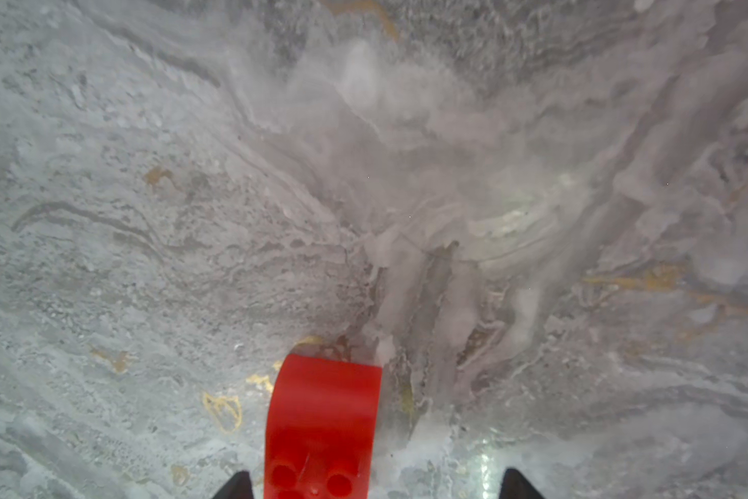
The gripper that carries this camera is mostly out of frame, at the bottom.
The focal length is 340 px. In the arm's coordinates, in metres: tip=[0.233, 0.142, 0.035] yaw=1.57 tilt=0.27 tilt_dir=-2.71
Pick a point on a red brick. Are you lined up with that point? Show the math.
Red brick: pixel (321, 446)
Spot straight below the gripper: (372, 475)
Error right in the picture ~ -0.015 m
Error up in the picture ~ 0.008 m
Picture right, in the arm's axes = (cos(yaw), sin(yaw)) = (cos(1.57), sin(1.57)) = (0.001, 1.000)
Picture up, in the arm's axes = (-sin(yaw), cos(yaw)) = (-1.000, 0.001)
Move = error right * picture right + error up * picture up = -0.015 * (0.001, 1.000) + 0.008 * (-1.000, 0.001) = (-0.008, -0.015) m
New position = tip + move = (0.233, 0.142) + (-0.008, -0.015) = (0.225, 0.127) m
Distance to move = sqrt((-0.008)**2 + (-0.015)**2) = 0.017 m
Lined up (within 0.02 m)? 0.017 < 0.02, so yes
